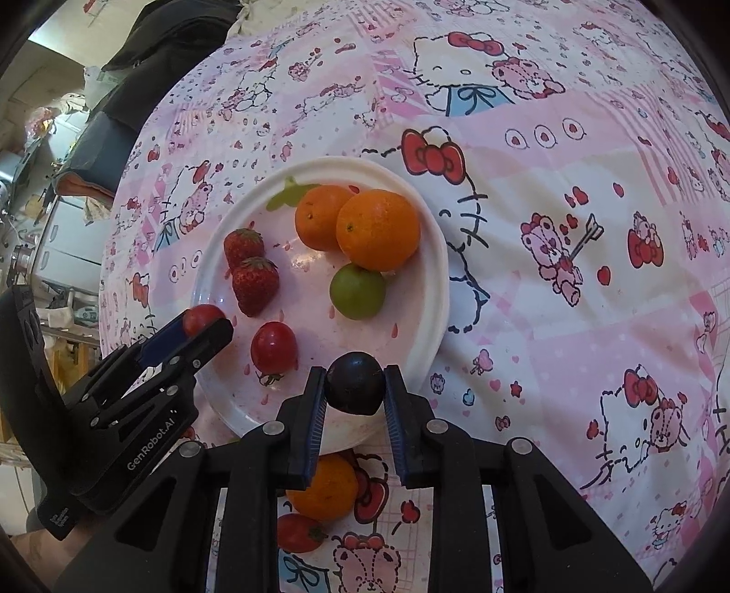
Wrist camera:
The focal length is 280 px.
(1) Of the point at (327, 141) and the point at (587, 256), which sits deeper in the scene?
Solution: the point at (327, 141)
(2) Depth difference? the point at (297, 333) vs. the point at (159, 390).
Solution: 78 mm
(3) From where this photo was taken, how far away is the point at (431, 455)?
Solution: 70 mm
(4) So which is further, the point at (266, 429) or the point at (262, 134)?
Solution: the point at (262, 134)
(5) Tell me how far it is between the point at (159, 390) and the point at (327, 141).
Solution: 203 mm
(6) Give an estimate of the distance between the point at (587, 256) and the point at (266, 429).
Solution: 165 mm
